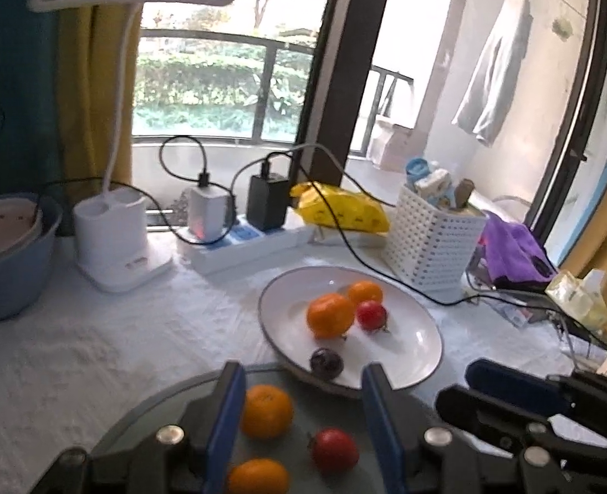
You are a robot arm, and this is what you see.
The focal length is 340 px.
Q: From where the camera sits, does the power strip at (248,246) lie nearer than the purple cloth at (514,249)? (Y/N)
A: Y.
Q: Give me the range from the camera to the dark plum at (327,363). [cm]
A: 25.0 centimetres.
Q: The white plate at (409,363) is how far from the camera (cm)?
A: 29.2 centimetres.
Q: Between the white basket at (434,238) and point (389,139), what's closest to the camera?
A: The white basket at (434,238).
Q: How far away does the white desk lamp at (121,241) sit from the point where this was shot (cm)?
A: 33.1 centimetres.
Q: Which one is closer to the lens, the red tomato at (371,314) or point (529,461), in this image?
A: Point (529,461).
